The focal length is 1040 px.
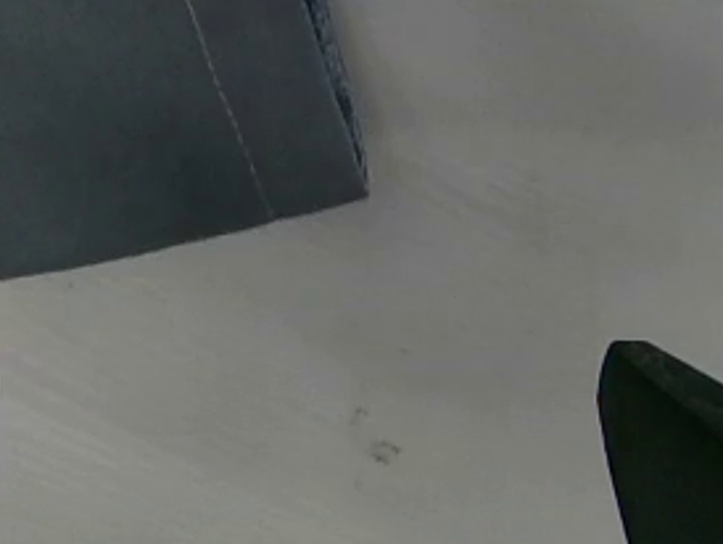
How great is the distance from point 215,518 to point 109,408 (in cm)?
4.0

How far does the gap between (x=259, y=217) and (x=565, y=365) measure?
0.078 m

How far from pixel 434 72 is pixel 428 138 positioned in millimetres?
14

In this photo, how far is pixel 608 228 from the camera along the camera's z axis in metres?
0.223

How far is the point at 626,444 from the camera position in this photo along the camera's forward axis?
0.138 metres

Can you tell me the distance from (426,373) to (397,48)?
77 mm

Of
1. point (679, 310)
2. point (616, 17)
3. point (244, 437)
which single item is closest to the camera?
point (616, 17)

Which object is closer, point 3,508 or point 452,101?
point 452,101

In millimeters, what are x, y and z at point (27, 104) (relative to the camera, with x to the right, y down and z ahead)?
(-73, -36, 221)

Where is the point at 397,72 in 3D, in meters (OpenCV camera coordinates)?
(0.007, -0.041, 0.214)

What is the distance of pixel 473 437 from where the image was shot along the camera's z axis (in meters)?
0.249

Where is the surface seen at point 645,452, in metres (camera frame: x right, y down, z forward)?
(0.035, 0.022, 0.130)

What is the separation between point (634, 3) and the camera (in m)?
0.205

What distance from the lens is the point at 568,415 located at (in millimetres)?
244

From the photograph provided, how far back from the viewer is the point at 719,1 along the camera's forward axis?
20.3cm

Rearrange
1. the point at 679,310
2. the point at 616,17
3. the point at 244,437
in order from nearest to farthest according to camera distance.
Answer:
the point at 616,17, the point at 679,310, the point at 244,437

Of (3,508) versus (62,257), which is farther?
(3,508)

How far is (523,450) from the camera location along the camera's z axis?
249 mm

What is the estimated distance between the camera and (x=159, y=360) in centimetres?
24.7

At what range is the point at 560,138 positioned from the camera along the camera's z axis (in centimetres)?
21.6

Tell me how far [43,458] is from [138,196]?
79 millimetres

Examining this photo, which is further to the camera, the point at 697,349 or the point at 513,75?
the point at 697,349

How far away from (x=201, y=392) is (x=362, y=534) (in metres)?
0.056
